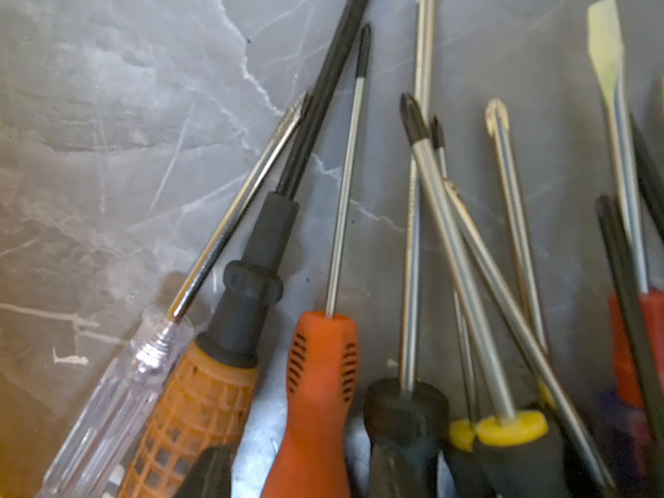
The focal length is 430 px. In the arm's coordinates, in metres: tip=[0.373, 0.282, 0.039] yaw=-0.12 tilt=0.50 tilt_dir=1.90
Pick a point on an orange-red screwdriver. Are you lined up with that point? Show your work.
Orange-red screwdriver: pixel (319, 405)
Where the gripper would land: (296, 449)
Offset right in the picture ≈ 0.006 m
Offset up in the picture ≈ 0.010 m
Picture right, in the arm's axes = (cos(yaw), sin(yaw)) = (cos(-0.12), sin(-0.12)) = (0.993, -0.120)
Picture up, in the arm's axes = (-sin(yaw), cos(yaw)) = (0.120, 0.993)
Move = offset right * picture right + offset up * picture up = 0.006 * (0.993, -0.120) + 0.010 * (0.120, 0.993) = (0.007, 0.009) m
Goal = tip + move = (0.373, 0.282) + (0.007, 0.009) = (0.380, 0.291) m
Distance to move = sqrt(0.007^2 + 0.009^2) = 0.011 m
Lined up (within 0.02 m)? 0.011 < 0.02, so yes
